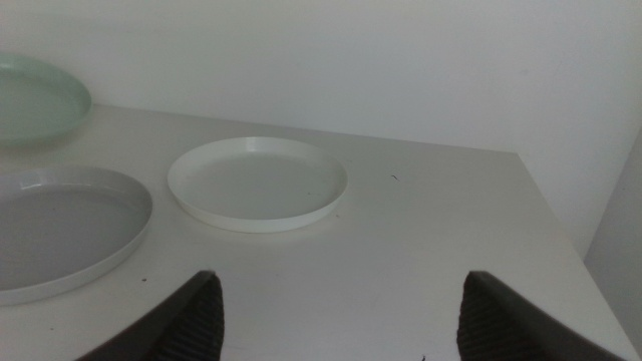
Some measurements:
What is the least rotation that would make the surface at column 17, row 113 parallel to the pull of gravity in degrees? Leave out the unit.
77
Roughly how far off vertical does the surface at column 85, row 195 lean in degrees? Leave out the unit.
89
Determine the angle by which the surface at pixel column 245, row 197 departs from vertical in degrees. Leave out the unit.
89
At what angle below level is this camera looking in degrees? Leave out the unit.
29
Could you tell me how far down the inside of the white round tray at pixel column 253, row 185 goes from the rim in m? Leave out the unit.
0.015
